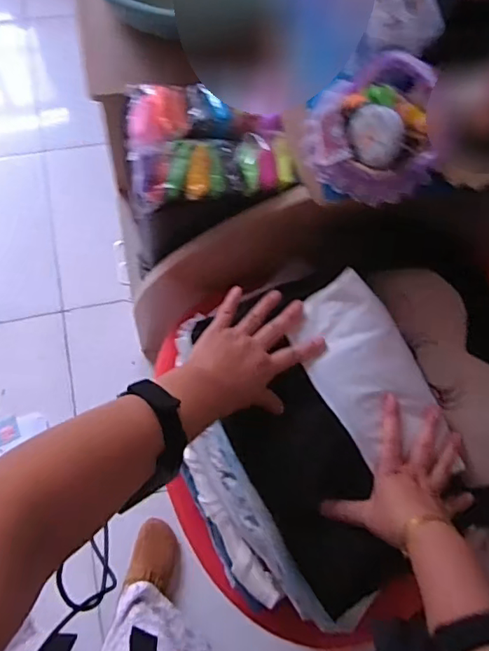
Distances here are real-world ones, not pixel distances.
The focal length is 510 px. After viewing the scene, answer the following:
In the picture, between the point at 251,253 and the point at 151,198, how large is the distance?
0.666ft

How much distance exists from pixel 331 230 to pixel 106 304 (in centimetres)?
92.4

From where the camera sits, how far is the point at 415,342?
0.648 meters

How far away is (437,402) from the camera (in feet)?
2.097

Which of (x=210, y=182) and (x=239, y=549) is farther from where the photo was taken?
(x=239, y=549)

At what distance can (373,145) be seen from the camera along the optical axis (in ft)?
1.628

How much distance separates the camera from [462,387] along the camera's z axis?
623mm

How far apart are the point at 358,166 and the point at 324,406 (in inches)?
10.35

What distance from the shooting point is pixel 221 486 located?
2.105ft

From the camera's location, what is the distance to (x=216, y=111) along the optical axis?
1.963 feet

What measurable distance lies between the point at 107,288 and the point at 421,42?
113.2cm

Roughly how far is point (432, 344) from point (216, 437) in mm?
280

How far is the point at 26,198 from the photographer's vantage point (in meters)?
1.492

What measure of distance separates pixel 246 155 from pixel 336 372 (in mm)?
267

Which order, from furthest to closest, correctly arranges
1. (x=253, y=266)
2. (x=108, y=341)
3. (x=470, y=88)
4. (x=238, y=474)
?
(x=108, y=341), (x=253, y=266), (x=238, y=474), (x=470, y=88)

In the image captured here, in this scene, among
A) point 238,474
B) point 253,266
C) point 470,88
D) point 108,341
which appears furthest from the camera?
point 108,341

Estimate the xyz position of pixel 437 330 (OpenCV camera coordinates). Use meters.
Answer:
(0.227, -0.001, 0.629)

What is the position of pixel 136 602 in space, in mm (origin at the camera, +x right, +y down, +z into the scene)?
(-246, 601, 1216)

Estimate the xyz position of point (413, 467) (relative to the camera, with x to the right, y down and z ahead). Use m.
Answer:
(0.181, 0.147, 0.592)

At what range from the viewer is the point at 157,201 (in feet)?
1.910

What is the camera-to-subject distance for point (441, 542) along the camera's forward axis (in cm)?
50.4

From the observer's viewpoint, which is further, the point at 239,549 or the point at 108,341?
the point at 108,341

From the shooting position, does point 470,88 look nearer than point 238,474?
Yes
